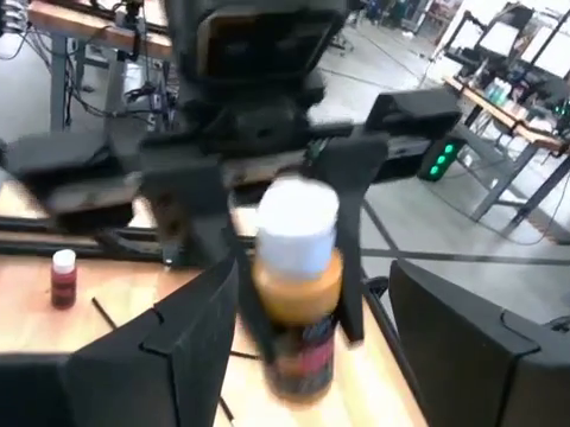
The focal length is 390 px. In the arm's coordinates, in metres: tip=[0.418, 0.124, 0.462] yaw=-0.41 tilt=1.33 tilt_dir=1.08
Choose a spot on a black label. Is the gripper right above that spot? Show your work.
Black label: pixel (301, 373)
Going straight down, the gripper lands at: (275, 359)
Gap right in the image ≈ 0.012 m
Gap up in the image ≈ 0.001 m
Image right, in the arm's axes = (cos(yaw), sin(yaw)) = (cos(-0.41), sin(-0.41)) = (0.917, -0.399)
Image up, in the arm's axes = (-sin(yaw), cos(yaw)) = (0.399, 0.917)
Move = gap right * image right + gap up * image up = 0.012 * (0.917, -0.399) + 0.001 * (0.399, 0.917) = (0.011, -0.004) m
New position = tip + move = (0.418, 0.124) + (0.011, -0.004) = (0.429, 0.120) m
Length of the move = sqrt(0.011^2 + (-0.004)^2) = 0.012 m
Lined up (within 0.02 m)? 0.012 < 0.02, so yes
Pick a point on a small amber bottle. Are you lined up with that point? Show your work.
Small amber bottle: pixel (298, 259)
Going straight down, the gripper lands at: (275, 359)
Gap right in the image ≈ -0.004 m
Gap up in the image ≈ 0.011 m
Image right, in the arm's axes = (cos(yaw), sin(yaw)) = (cos(-0.41), sin(-0.41)) = (0.917, -0.399)
Image up, in the arm's axes = (-sin(yaw), cos(yaw)) = (0.399, 0.917)
Move = gap right * image right + gap up * image up = -0.004 * (0.917, -0.399) + 0.011 * (0.399, 0.917) = (0.001, 0.012) m
New position = tip + move = (0.418, 0.124) + (0.001, 0.012) = (0.419, 0.136) m
Length of the move = sqrt(0.001^2 + 0.012^2) = 0.012 m
Lined up (within 0.02 m)? 0.012 < 0.02, so yes
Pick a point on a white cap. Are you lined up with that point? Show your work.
White cap: pixel (298, 208)
Going straight down, the gripper lands at: (275, 359)
Gap right in the image ≈ -0.007 m (measured parallel to the ground, though from here the point appears right of the landing spot)
Gap up in the image ≈ 0.025 m
Image right, in the arm's axes = (cos(yaw), sin(yaw)) = (cos(-0.41), sin(-0.41)) = (0.917, -0.399)
Image up, in the arm's axes = (-sin(yaw), cos(yaw)) = (0.399, 0.917)
Move = gap right * image right + gap up * image up = -0.007 * (0.917, -0.399) + 0.025 * (0.399, 0.917) = (0.004, 0.026) m
New position = tip + move = (0.418, 0.124) + (0.004, 0.026) = (0.422, 0.150) m
Length of the move = sqrt(0.004^2 + 0.026^2) = 0.026 m
Lined up (within 0.02 m)? 0.026 >= 0.02, so no
